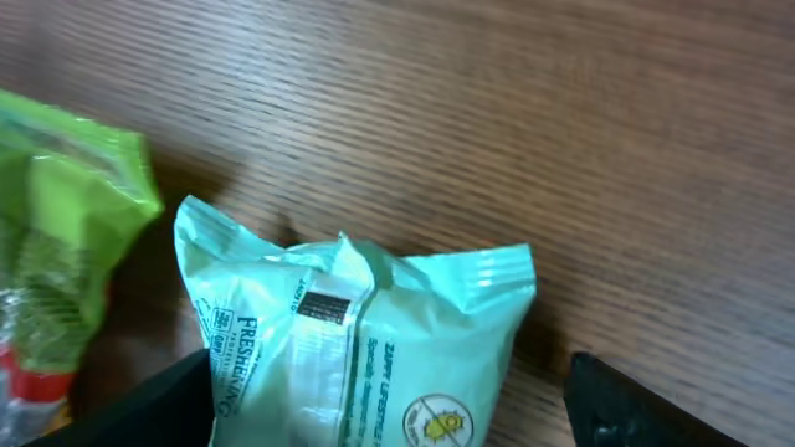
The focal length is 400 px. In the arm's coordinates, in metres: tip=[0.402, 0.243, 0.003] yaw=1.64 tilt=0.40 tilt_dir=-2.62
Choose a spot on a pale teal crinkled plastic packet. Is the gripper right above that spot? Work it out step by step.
Pale teal crinkled plastic packet: at (357, 335)
Spot straight below the gripper: (392, 370)
Error right in the picture ≈ -0.002 m
Error up in the picture ≈ 0.015 m
Picture right, in the arm's axes = (cos(yaw), sin(yaw)) = (cos(1.64), sin(1.64)) = (-0.069, 0.998)
Picture up, in the arm's axes = (-sin(yaw), cos(yaw)) = (-0.998, -0.069)
Move = error right × picture right + error up × picture up = -0.002 × (-0.069, 0.998) + 0.015 × (-0.998, -0.069) = (-0.015, -0.003) m
New position = tip + move = (0.402, 0.243) + (-0.015, -0.003) = (0.387, 0.240) m
Distance to move = √((-0.015)² + (-0.003)²) = 0.015 m
Lined up (within 0.02 m)? 0.015 < 0.02, so yes
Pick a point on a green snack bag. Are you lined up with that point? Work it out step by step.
Green snack bag: at (81, 203)
Spot straight below the gripper: (392, 370)
Error right in the picture ≈ -0.080 m
Error up in the picture ≈ 0.039 m
Picture right, in the arm's axes = (cos(yaw), sin(yaw)) = (cos(1.64), sin(1.64)) = (-0.069, 0.998)
Picture up, in the arm's axes = (-sin(yaw), cos(yaw)) = (-0.998, -0.069)
Move = error right × picture right + error up × picture up = -0.080 × (-0.069, 0.998) + 0.039 × (-0.998, -0.069) = (-0.033, -0.083) m
New position = tip + move = (0.402, 0.243) + (-0.033, -0.083) = (0.369, 0.160) m
Distance to move = √((-0.033)² + (-0.083)²) = 0.089 m
Lined up (within 0.02 m)? 0.089 ≥ 0.02, so no
